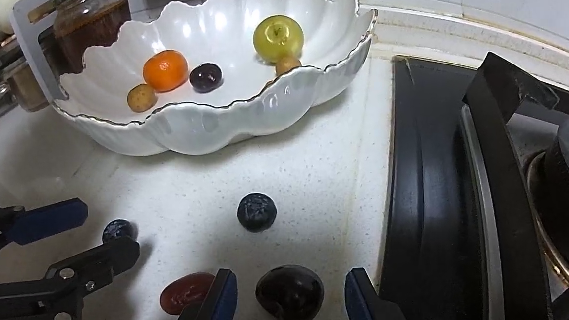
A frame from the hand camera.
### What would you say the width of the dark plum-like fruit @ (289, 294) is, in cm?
around 2.9 centimeters

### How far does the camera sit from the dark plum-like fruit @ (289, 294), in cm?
around 12.1 centimeters

